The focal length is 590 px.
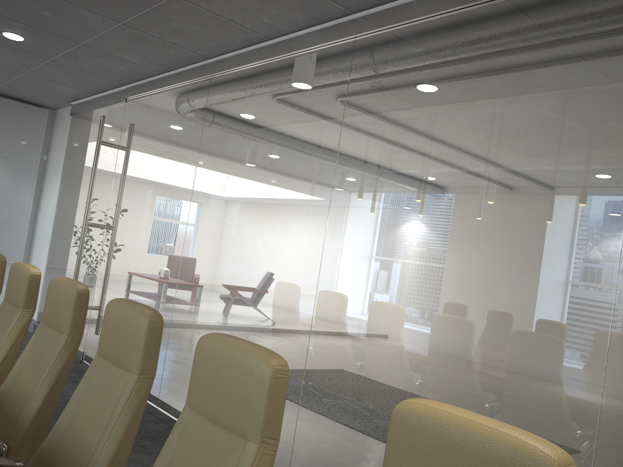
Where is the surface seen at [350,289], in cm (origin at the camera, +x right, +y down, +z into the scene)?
(26, 37, 394)

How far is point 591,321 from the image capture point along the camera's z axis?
9.02 ft

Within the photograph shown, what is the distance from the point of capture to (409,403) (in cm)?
139

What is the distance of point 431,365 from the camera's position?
3.37 metres

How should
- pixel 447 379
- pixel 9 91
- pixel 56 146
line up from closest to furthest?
pixel 447 379
pixel 9 91
pixel 56 146

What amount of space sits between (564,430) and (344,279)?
1675 millimetres

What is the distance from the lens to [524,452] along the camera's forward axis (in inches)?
45.3

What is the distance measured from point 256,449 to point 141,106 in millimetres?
5971

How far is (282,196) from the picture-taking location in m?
4.65

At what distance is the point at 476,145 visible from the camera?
11.0 feet

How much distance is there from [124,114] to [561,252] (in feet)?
19.2

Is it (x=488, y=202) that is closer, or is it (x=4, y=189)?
(x=488, y=202)

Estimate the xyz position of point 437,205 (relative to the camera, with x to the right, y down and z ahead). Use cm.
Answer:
(75, -17, 350)

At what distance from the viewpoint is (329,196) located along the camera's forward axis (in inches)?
167

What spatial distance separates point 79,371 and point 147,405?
1.62 metres

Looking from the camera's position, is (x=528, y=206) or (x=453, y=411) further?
(x=528, y=206)

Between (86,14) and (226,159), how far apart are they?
1708 mm

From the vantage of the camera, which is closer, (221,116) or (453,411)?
(453,411)

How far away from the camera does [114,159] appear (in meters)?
7.31

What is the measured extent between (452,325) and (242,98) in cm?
299

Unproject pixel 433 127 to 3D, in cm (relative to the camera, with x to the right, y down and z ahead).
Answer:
(75, -65, 361)

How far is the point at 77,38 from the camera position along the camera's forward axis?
5727mm

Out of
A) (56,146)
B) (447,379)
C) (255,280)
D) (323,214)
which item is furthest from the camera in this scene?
(56,146)
